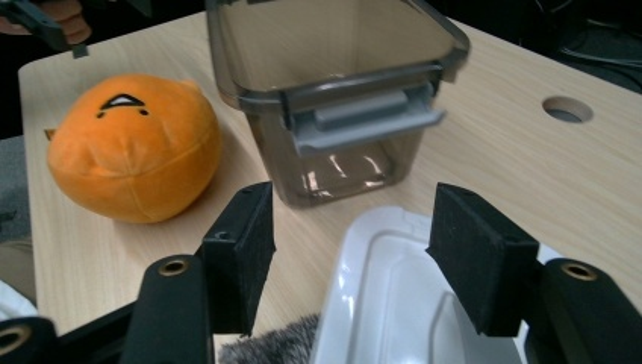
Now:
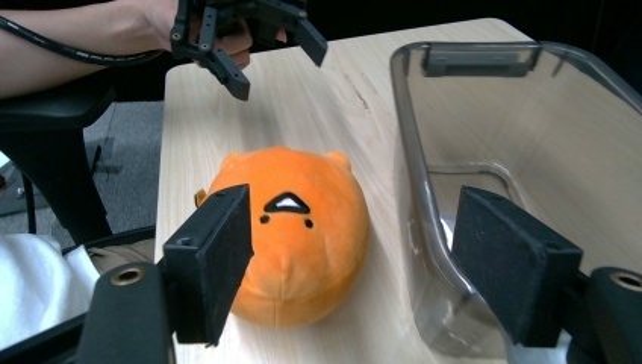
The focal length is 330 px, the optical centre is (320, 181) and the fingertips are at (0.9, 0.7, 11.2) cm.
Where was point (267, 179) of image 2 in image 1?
[102, 90]
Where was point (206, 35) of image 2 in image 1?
out of view
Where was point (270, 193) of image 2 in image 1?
[104, 97]
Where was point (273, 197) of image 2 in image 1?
[107, 99]
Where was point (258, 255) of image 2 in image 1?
[99, 141]
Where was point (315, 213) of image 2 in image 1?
[150, 105]
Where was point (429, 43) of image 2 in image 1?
out of view
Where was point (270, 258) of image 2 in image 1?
[109, 140]
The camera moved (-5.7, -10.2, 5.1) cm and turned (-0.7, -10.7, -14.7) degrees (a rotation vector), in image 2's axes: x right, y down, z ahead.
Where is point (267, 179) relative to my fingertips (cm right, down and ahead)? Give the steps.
Match in image 1: (102, 90)
Lens distortion: small
Without the rotation = (102, 90) rotated by (0.7, 10.7, 14.7) degrees = (207, 53)
Parallax in y = 53 - 179 = -126 px
Pixels from centre = 53 - 181 = -128 px
Depth = (focal length × move down - pixels from centre × move ahead) / parallax = (330 × (-10.2) - (-128) × 5.1) / (-126) = (-3366 - (-652.8)) / (-126) = -2713.2 / (-126) = 21.5 cm
Right of the camera = (x - centre x) × depth / focal length = (267 - 320) × 21.5 / 330 = -3.5 cm
Down from the camera = (y - centre y) × depth / focal length = (179 - 181) × 21.5 / 330 = -0.1 cm
From the fingertips = (right, down, depth) - fingertips = (-3.5, -0.1, 21.5) - (0.9, 0.7, 11.2) = (-4.4, -0.8, 10.3) cm
Between the fingers? no
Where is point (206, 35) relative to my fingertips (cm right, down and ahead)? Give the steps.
Match in image 1: out of view, so can't triangulate
Depth by eye ≈ 26.4 cm
Right of the camera = (x - centre x) × depth / focal length = (206 - 320) × 26.4 / 330 = -9.1 cm
Down from the camera = (y - centre y) × depth / focal length = (35 - 181) × 26.4 / 330 = -11.7 cm
From the fingertips = (right, down, depth) - fingertips = (-9.1, -11.7, 26.4) - (0.9, 0.7, 11.2) = (-10.0, -12.4, 15.2) cm
Between the fingers? no
